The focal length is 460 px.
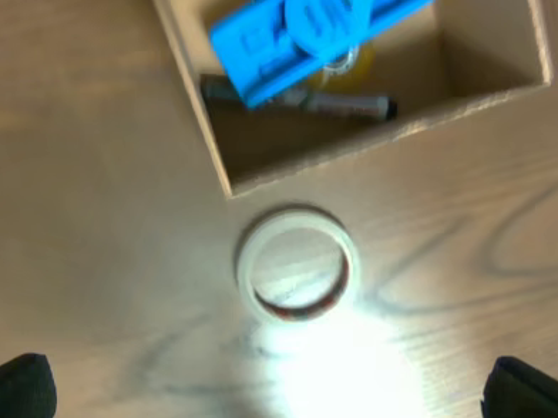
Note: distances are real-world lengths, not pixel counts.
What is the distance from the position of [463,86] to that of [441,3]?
5.9cm

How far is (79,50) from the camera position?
314mm

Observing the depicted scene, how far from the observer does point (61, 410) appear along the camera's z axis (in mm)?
355

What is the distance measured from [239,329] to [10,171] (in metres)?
0.205

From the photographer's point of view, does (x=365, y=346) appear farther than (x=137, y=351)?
Yes

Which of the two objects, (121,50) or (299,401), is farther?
(299,401)

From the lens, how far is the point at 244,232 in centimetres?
35.1

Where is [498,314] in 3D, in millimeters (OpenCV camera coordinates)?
(185, 90, 392)

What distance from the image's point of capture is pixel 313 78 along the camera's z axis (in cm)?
33.4

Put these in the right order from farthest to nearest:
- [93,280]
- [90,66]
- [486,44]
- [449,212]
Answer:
[449,212]
[93,280]
[90,66]
[486,44]

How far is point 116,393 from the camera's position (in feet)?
1.177

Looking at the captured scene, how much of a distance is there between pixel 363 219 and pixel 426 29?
0.484ft

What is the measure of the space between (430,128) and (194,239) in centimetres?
19.9

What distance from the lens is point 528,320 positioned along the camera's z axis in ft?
1.302

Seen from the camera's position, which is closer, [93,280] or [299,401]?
[93,280]

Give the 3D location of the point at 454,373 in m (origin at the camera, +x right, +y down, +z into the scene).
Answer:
(0.150, 0.141, 0.396)

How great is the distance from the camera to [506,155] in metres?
0.369

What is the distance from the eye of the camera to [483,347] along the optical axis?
395 mm

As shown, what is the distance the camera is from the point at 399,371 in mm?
389

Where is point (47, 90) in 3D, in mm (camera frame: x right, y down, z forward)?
(-160, -82, 315)

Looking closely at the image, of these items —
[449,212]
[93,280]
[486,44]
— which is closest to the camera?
[486,44]

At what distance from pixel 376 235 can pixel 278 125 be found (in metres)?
0.115

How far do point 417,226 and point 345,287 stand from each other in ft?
0.246
